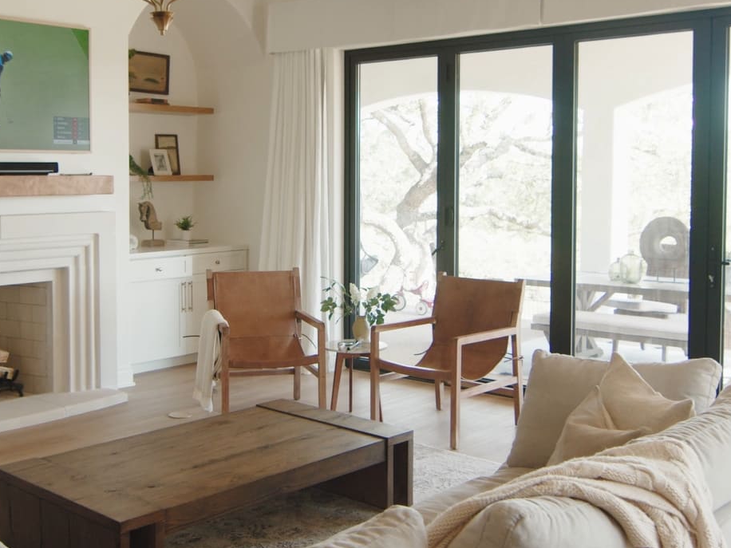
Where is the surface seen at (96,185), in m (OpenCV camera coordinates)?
(-1.58, -0.52, 5.56)

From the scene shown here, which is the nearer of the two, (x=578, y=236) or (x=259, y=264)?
(x=578, y=236)

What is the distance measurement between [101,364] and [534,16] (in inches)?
126

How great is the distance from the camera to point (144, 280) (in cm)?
617

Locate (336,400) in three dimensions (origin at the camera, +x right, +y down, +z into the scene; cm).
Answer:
(-16, 67, 521)

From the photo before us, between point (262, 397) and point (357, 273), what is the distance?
1181mm

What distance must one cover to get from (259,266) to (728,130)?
3.16m

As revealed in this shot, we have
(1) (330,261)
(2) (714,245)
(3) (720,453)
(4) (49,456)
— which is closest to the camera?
(3) (720,453)

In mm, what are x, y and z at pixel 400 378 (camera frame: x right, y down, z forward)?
(217, 676, 6400)

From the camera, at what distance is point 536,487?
1.91 meters

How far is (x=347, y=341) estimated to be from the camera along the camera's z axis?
5.12 m

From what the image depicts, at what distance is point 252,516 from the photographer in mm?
3767

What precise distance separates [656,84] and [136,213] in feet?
11.7

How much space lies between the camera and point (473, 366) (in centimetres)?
499

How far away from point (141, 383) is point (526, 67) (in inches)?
120

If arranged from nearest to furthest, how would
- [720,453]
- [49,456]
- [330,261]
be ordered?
[720,453] → [49,456] → [330,261]

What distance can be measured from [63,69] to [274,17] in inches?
65.4

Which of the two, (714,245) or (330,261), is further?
(330,261)

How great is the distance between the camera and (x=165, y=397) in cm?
571

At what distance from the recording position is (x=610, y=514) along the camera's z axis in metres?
1.86

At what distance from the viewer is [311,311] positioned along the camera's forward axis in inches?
253

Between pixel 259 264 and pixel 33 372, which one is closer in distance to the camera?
pixel 33 372

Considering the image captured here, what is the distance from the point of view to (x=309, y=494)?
3.94m
